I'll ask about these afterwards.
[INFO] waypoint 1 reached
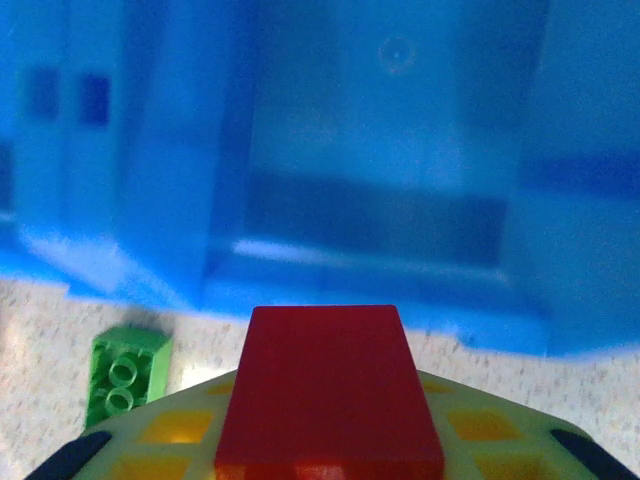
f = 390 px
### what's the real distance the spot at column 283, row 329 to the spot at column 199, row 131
Roughly 0.073 m.

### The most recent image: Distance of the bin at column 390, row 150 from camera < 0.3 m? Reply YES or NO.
YES.

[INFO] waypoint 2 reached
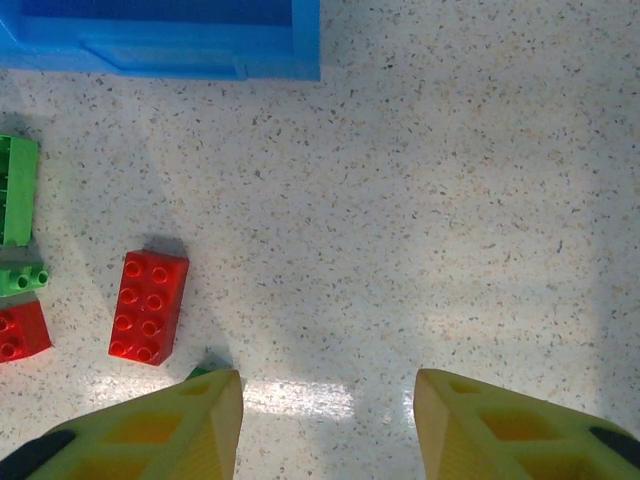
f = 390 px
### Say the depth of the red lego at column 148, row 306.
Roughly 0.223 m.

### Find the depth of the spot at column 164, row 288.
Roughly 0.226 m.

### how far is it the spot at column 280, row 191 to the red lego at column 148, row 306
Roughly 0.102 m.

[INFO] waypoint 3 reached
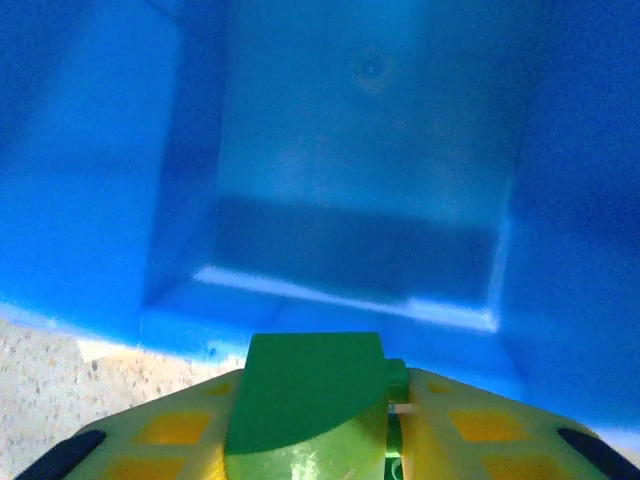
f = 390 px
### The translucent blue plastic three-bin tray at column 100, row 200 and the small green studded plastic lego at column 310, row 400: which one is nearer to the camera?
The small green studded plastic lego.

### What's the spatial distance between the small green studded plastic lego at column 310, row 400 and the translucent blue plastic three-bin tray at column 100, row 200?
Roughly 0.082 m.

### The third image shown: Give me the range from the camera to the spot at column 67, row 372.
Roughly 0.212 m.

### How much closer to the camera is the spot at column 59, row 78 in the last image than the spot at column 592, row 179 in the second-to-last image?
0.145 m.

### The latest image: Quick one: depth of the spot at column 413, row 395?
Roughly 0.077 m.

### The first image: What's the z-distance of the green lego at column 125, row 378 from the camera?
Roughly 0.192 m.

